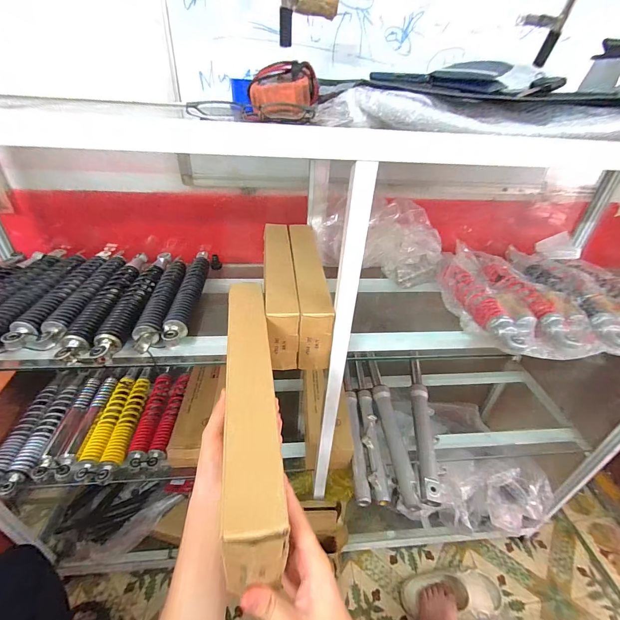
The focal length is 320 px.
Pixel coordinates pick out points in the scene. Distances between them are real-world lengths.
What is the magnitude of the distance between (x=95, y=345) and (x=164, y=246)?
409mm

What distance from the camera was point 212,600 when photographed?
0.341m

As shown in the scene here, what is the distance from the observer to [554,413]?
0.948m

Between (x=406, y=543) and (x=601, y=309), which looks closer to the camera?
(x=601, y=309)

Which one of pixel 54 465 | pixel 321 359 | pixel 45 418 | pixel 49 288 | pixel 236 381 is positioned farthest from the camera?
pixel 45 418

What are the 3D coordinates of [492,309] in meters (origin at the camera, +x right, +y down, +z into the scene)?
(0.360, 0.000, 0.627)

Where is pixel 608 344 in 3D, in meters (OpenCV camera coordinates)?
(0.567, 0.065, 0.605)

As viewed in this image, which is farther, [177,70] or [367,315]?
[367,315]

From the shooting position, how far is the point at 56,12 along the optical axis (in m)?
0.614

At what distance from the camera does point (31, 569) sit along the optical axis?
60.9cm

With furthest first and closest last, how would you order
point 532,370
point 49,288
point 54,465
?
point 532,370, point 54,465, point 49,288

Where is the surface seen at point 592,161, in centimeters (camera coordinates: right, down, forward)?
(71.7, -37.6, 80.9)

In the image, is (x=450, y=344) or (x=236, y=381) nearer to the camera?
(x=236, y=381)

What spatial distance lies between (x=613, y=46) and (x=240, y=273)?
0.842m

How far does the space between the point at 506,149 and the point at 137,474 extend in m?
1.266

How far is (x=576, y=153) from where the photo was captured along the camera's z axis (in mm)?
831

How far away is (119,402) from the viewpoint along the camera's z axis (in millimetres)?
838

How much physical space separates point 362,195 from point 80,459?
81.4 centimetres

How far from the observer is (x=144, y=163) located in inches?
29.44

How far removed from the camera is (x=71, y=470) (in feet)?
2.279

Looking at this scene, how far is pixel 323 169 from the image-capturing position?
709 millimetres

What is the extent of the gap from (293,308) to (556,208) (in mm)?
874

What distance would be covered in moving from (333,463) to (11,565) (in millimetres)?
635
